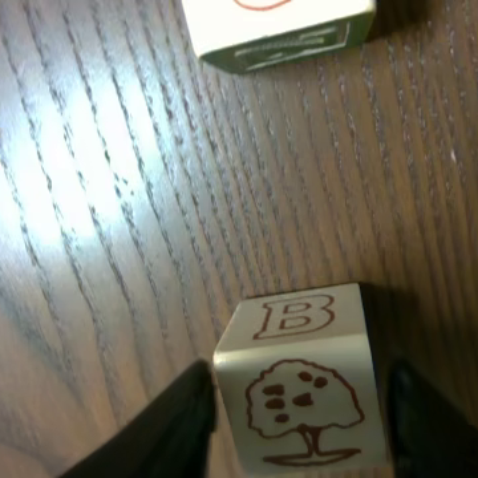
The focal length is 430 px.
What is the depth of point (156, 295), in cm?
11.1
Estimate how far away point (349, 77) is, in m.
0.095
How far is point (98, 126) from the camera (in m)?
0.102
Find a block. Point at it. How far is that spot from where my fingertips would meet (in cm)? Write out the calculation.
Where the fingertips would meet: pixel (291, 395), depth ≈ 9.5 cm
Block: pixel (291, 356), depth ≈ 8.0 cm
Ahead = object depth − fingertip depth = 8.0 − 9.5 = -1.5 cm
Right of the fingertips ≈ 0.0 cm
Down from the fingertips ≈ -1.3 cm
Total distance = √(ahead² + right² + down²) = √((-1.5)² + 0.0² + (-1.3)²) = 2.0 cm
